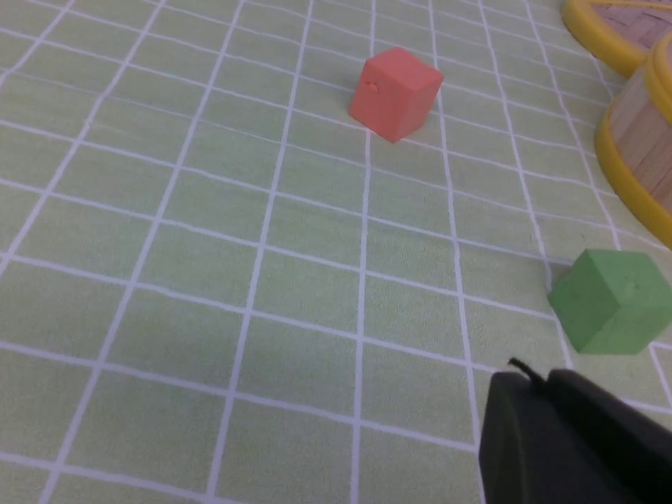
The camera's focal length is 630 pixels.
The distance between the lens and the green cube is 268 mm.
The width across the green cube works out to 52 mm.
